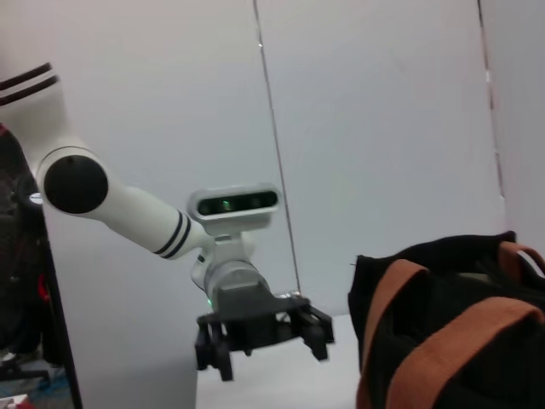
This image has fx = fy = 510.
the spot at pixel [511, 183] depth from viewpoint - 91.5 centimetres
the spot at pixel [323, 214] depth from viewpoint - 88.8 centimetres
depth to the spot at pixel [51, 233] - 81.9 centimetres
